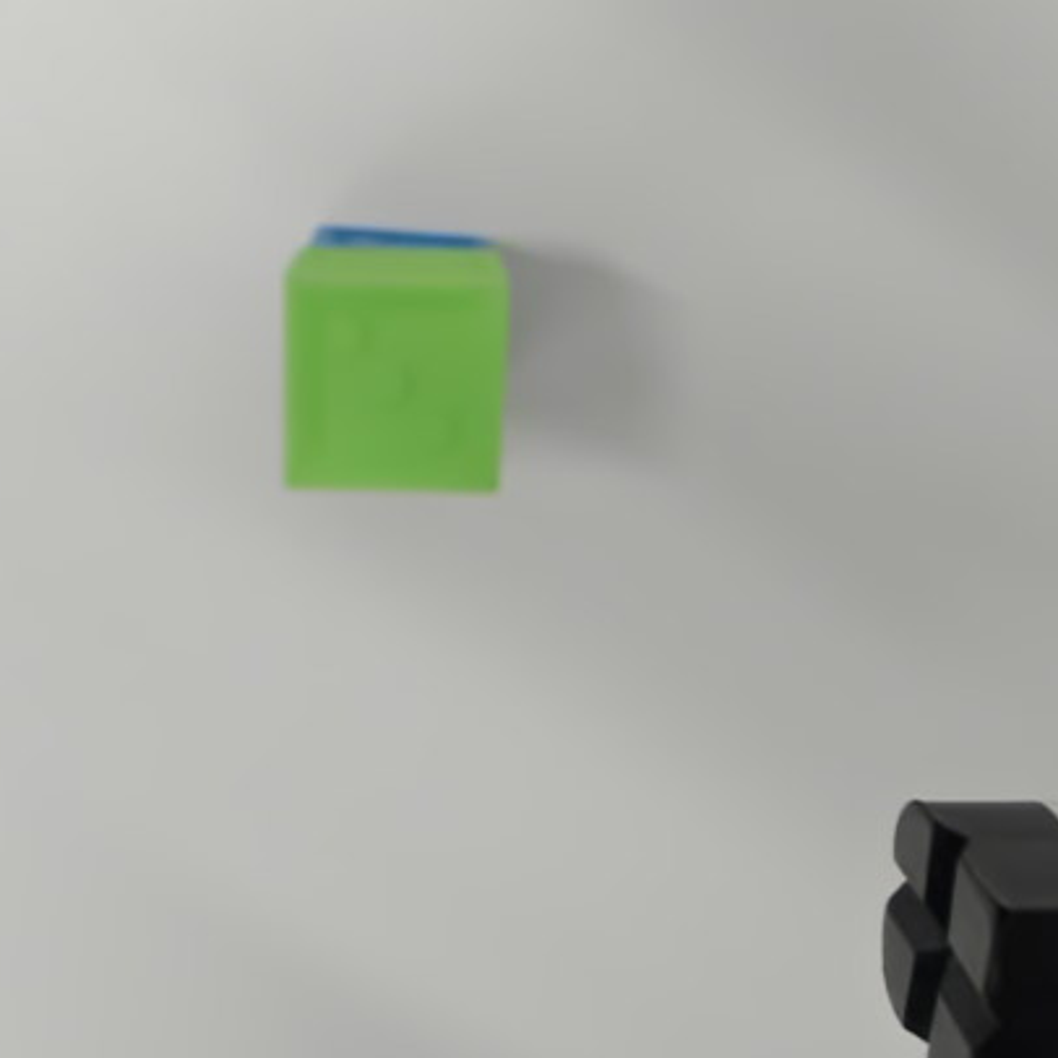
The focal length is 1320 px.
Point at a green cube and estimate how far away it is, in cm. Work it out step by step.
Position in the image: (394, 321)
Edges: (287, 363), (504, 363)
Apparent size = 504 - 287 = 217 px
True size ≈ 5.2 cm
Distance from the camera = focal length · true size / apparent size = 1320 · 5.2 / 217 = 31.6 cm
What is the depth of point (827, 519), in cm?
43.5
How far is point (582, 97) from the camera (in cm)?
40.0
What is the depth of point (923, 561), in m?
0.438
